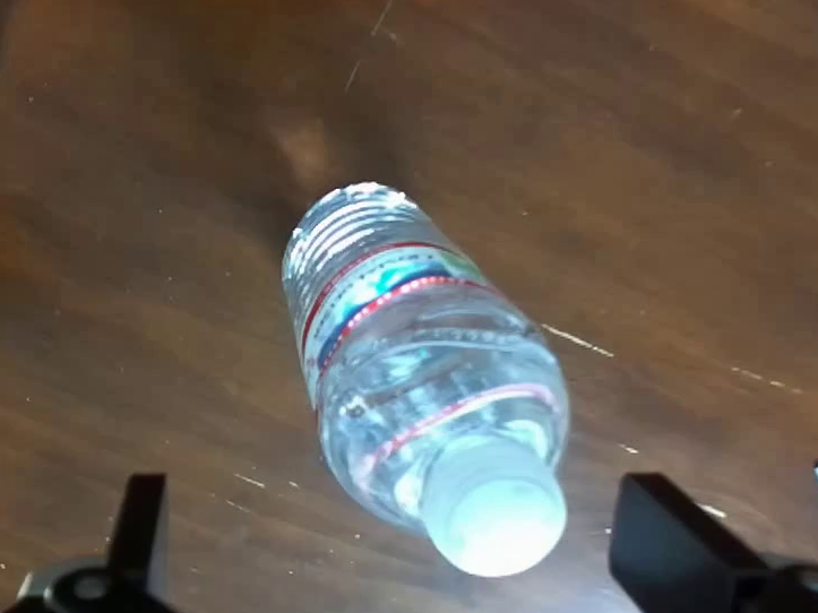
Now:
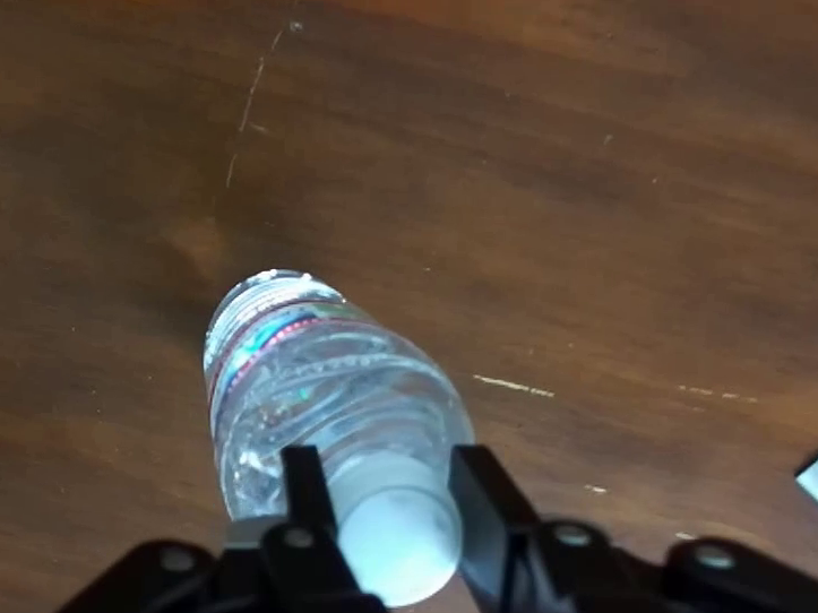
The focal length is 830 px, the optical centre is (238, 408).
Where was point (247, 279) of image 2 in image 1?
[344, 189]
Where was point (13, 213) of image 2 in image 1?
[120, 81]
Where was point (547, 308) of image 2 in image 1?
[629, 271]
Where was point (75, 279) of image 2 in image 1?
[171, 162]
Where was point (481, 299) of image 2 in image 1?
[569, 251]
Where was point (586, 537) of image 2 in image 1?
on the gripper
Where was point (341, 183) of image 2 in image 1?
[460, 110]
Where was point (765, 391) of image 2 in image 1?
[810, 385]
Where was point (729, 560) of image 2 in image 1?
on the gripper
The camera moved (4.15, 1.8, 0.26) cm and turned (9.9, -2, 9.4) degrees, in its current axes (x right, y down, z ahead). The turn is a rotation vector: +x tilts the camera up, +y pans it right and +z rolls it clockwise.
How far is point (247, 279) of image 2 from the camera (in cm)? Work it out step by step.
Match in image 1: (344, 189)
Lens distortion: small
Without the rotation = (344, 189) rotated by (-9.9, 2, -9.4) degrees = (345, 320)
Disparity in x = 345 - 247 = 98 px
Pixels from centre = 345 - 238 = 107 px
Depth = (focal length * move right - pixels from centre * move ahead) / disparity = (830 * 4.15 - 107 * 0.26) / 98 = (3444.5 - 27.82) / 98 = 3416.68 / 98 = 34.9 cm
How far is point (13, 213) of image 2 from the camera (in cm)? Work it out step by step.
Match in image 1: (120, 81)
Lens distortion: small
Without the rotation = (120, 81) rotated by (-9.9, 2, -9.4) degrees = (117, 258)
Disparity in x = 117 - 13 = 104 px
Pixels from centre = 117 - 238 = -121 px
Depth = (focal length * move right - pixels from centre * move ahead) / disparity = (830 * 4.15 - (-121) * 0.26) / 104 = (3444.5 - (-31.46)) / 104 = 3475.96 / 104 = 33.4 cm
